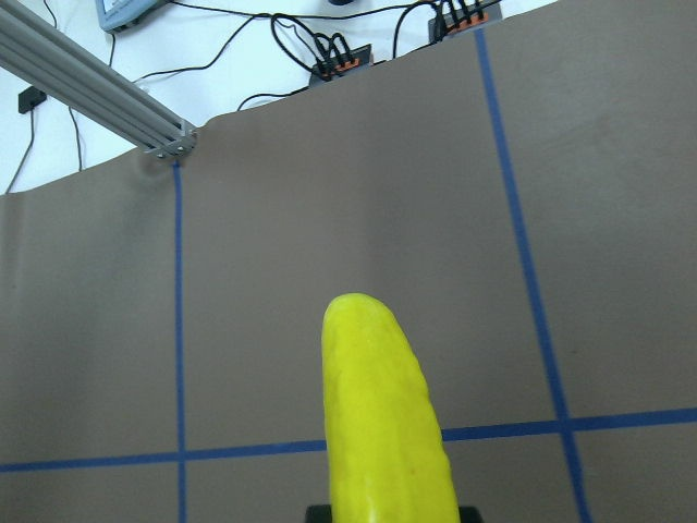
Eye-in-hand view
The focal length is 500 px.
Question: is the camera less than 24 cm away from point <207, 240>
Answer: No.

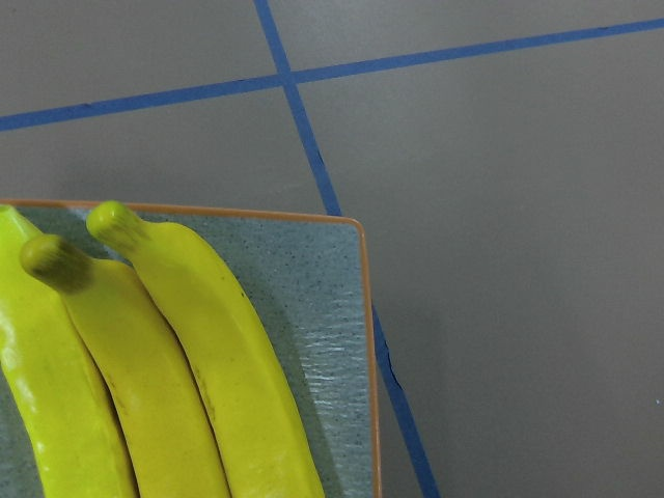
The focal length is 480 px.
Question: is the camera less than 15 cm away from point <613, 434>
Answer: No.

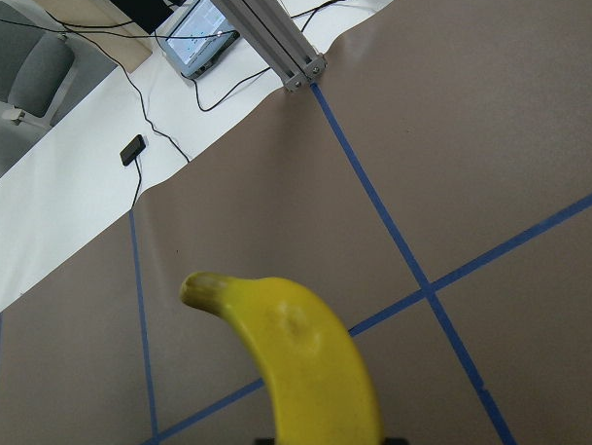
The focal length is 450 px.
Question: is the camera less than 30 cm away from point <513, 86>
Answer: No.

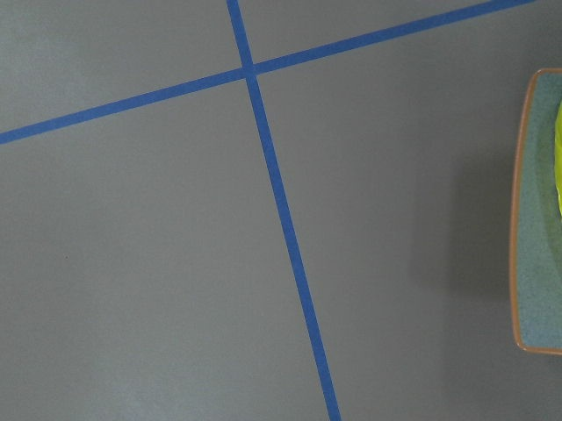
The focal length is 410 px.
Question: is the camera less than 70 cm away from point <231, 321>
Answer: Yes.

